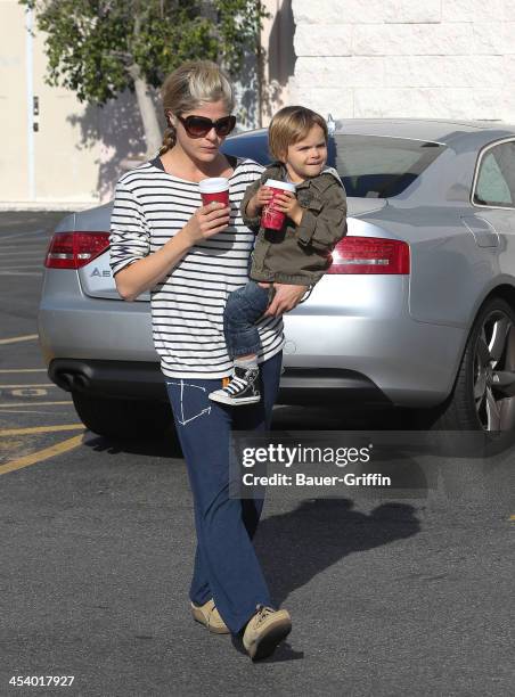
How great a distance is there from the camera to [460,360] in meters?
7.36

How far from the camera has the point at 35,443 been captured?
8.22m

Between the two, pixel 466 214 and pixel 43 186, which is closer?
pixel 466 214

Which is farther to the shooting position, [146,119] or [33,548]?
[146,119]

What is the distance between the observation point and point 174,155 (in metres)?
4.79

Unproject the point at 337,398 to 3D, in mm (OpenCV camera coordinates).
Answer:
(338, 208, 7078)

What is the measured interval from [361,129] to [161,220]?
3534 mm

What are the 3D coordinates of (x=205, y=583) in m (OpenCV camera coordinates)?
(-0.16, 0.71, 5.10)

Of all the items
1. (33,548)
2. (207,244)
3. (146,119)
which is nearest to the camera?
(207,244)

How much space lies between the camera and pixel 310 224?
480 centimetres

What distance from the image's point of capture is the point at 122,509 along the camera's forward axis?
6.77m

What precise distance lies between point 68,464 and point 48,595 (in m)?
2.22

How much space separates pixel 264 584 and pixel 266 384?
1.92ft

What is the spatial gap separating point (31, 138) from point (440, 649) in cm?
3124

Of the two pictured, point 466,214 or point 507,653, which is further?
point 466,214

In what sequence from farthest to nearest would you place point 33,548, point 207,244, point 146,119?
point 146,119
point 33,548
point 207,244

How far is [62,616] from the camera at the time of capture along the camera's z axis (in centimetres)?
527

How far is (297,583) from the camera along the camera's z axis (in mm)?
5691

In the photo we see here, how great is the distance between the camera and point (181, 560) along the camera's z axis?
596cm

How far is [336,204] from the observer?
4852mm

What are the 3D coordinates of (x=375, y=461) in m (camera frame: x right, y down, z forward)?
(0.55, 0.53, 7.80)

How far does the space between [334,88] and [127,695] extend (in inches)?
546

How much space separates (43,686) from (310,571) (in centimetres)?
148
